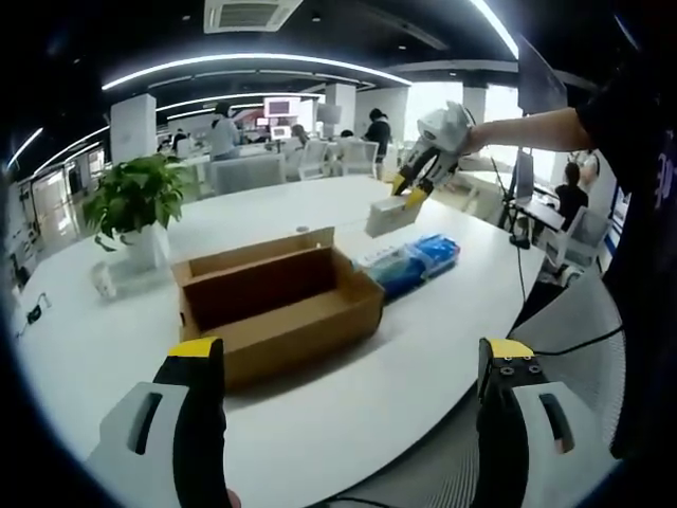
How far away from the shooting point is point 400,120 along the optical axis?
17.465 feet

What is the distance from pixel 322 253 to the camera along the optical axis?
0.415 m

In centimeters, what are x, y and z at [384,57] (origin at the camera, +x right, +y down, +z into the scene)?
(82.8, -431.5, 376.4)

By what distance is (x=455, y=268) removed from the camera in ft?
1.753

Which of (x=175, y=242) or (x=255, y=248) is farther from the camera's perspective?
(x=175, y=242)

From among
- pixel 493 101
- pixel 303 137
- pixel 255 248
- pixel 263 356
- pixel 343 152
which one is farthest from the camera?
pixel 493 101

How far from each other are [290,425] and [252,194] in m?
1.012

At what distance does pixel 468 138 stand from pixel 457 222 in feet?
1.838

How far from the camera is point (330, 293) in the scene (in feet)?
1.420

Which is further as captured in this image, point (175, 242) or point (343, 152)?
point (343, 152)

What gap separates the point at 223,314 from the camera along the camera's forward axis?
335 mm

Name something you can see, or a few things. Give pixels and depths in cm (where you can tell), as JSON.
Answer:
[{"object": "brown cardboard shoe box", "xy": [277, 300], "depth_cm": 39.2}, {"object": "round white table", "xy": [349, 423], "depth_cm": 21.6}, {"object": "blue packet", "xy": [416, 262], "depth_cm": 45.5}, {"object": "potted green plant", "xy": [136, 201]}]

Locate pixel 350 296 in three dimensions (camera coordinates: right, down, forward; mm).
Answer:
(4, 95, 408)

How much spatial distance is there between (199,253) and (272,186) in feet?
2.227

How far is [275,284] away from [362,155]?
298.2cm

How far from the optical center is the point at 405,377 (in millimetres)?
279

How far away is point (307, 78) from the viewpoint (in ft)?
16.321

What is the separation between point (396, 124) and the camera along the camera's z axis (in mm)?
5458
